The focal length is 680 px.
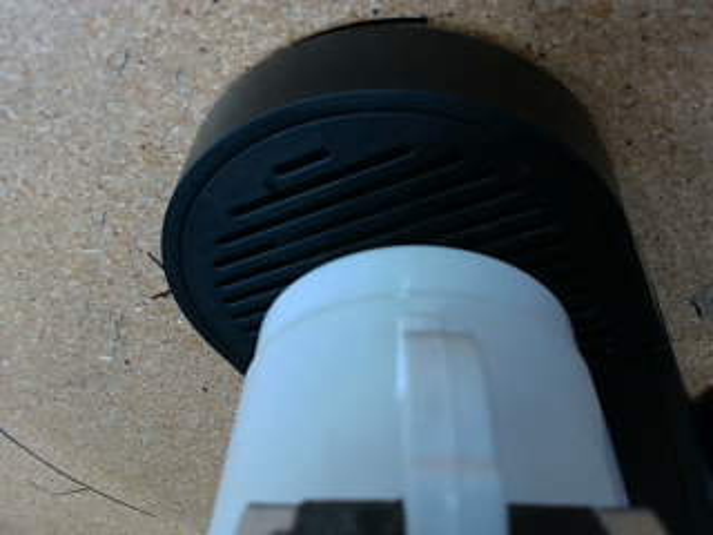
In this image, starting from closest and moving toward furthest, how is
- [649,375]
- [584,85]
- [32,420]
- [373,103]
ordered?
1. [373,103]
2. [584,85]
3. [649,375]
4. [32,420]

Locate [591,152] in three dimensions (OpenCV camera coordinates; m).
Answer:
(0.049, -0.025, 0.149)

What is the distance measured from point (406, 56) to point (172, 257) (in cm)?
7.7

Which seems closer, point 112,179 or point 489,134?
point 489,134

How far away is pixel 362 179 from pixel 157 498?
26.3cm

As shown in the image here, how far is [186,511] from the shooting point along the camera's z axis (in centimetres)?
35.8

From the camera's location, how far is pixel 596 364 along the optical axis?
0.192 metres

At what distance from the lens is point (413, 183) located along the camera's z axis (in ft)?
0.498

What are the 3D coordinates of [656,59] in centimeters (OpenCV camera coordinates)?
(6.6, -4.8, 15.8)

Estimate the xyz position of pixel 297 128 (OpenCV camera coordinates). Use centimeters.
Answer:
(-1.5, -2.9, 14.3)

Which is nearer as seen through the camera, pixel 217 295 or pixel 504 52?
pixel 504 52

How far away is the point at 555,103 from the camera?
150mm

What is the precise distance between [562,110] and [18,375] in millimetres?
235

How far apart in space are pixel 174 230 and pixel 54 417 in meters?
0.176

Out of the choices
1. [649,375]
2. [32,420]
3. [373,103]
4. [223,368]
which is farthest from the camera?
[32,420]

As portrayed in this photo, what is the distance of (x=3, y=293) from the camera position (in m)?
0.238

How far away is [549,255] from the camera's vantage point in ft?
0.537

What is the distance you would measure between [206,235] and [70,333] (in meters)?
0.115

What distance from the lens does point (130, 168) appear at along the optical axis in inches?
7.62

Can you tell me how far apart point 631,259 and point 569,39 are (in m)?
0.053

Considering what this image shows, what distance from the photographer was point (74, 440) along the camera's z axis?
311 millimetres

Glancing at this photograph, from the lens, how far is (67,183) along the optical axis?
199 mm

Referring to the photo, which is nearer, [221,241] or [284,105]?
[284,105]
